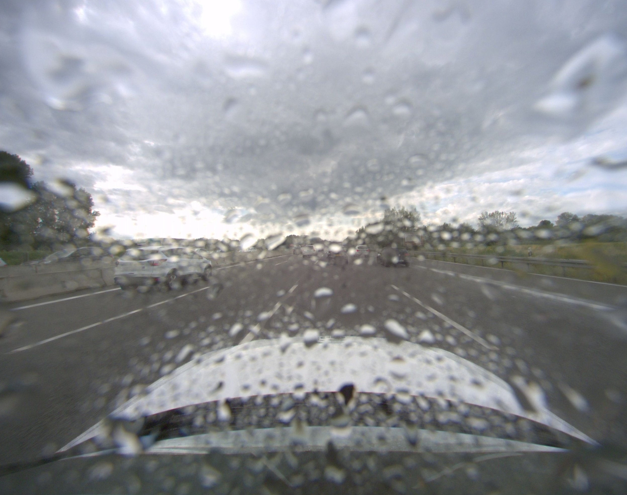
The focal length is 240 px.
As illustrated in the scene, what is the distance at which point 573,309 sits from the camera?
5.13m

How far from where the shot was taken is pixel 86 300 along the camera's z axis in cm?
734

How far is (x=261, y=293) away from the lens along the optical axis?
794 centimetres

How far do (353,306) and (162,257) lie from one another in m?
7.05

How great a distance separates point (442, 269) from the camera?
45.5ft

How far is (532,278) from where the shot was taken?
390 inches

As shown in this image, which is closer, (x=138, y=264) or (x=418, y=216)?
(x=138, y=264)

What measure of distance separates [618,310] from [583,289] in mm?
2794

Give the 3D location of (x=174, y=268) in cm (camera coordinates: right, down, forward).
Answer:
(-527, 80, 953)

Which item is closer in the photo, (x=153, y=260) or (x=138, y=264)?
(x=138, y=264)

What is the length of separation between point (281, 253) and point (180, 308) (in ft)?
137

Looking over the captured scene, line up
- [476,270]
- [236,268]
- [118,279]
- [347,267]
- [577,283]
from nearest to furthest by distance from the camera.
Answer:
1. [118,279]
2. [577,283]
3. [476,270]
4. [347,267]
5. [236,268]

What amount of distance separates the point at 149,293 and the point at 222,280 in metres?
3.11

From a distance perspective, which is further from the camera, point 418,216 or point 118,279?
point 418,216

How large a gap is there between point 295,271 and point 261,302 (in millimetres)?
7925

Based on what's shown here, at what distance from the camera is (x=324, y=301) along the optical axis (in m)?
6.61

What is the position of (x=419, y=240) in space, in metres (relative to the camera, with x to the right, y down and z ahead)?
(19.79, -1.22, 44.33)

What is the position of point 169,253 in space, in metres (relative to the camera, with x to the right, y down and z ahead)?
(-5.40, 0.21, 9.41)

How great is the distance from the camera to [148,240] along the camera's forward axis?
38.5m

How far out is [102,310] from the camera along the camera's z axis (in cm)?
629

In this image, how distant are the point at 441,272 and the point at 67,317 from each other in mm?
14398

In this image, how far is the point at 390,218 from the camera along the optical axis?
5107cm

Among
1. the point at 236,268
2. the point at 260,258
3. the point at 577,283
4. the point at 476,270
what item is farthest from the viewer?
the point at 260,258
